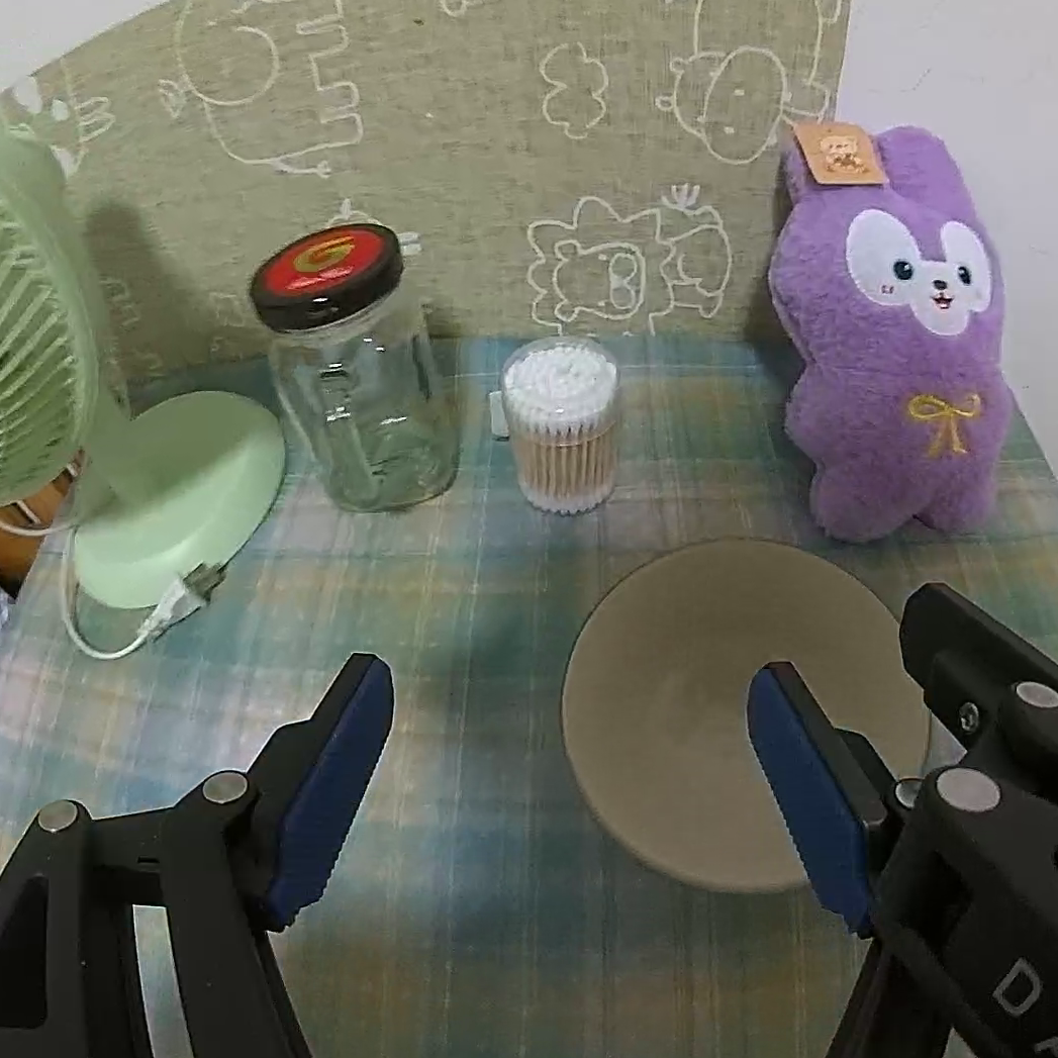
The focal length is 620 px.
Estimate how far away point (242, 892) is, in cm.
5.7
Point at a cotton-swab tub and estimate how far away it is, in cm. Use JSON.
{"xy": [561, 423], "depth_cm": 27.5}
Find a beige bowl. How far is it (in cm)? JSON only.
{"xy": [692, 686], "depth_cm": 22.4}
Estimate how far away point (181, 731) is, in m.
0.25
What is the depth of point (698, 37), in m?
0.25
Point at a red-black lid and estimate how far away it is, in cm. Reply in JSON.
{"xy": [327, 275], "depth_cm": 23.5}
